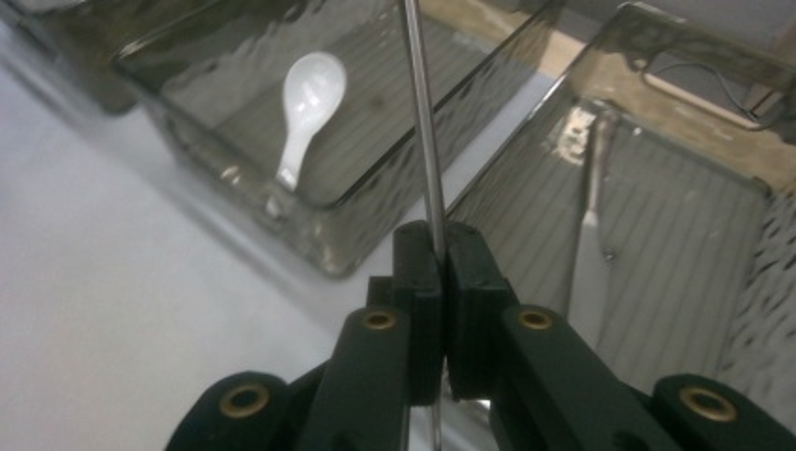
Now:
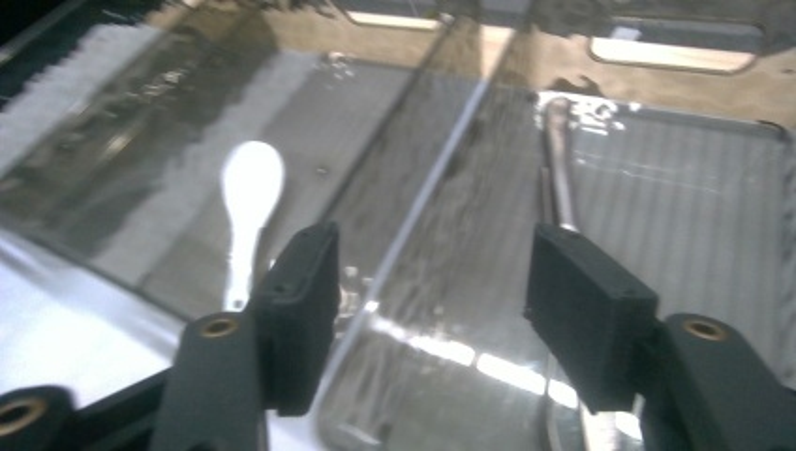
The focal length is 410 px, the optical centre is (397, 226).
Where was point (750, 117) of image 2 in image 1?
[748, 171]
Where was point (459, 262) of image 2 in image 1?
[488, 216]
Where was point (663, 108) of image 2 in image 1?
[682, 143]
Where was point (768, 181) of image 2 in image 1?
[748, 225]
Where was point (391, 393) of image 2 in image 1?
hidden
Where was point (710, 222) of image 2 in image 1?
[698, 243]
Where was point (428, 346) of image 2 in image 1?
hidden
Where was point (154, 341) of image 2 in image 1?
[187, 206]
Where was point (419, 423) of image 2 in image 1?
hidden
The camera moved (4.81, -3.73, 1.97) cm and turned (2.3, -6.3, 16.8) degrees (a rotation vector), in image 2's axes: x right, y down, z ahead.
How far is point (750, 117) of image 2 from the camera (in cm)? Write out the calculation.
Same point in image 1: (748, 171)
Lens distortion: small
Without the rotation = (748, 171) rotated by (-2.3, 6.3, -16.8) degrees = (797, 67)
Disparity in y = 67 - 117 = -50 px
Pixels from centre = 67 - 226 = -159 px
Depth = (focal length * move down - pixels from centre * move ahead) / disparity = (410 * (-3.73) - (-159) * 1.97) / (-50) = (-1529.3 - (-313.23)) / (-50) = -1216.07 / (-50) = 24.3 cm
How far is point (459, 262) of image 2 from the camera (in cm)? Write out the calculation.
Same point in image 1: (488, 216)
Lens distortion: small
Without the rotation = (488, 216) rotated by (-2.3, 6.3, -16.8) degrees = (531, 199)
Disparity in x = 531 - 459 = 72 px
Pixels from centre = 531 - 397 = 134 px
Depth = (focal length * move right - pixels from centre * move ahead) / disparity = (410 * 4.81 - 134 * 1.97) / 72 = (1972.1 - 263.98) / 72 = 1708.12 / 72 = 23.7 cm
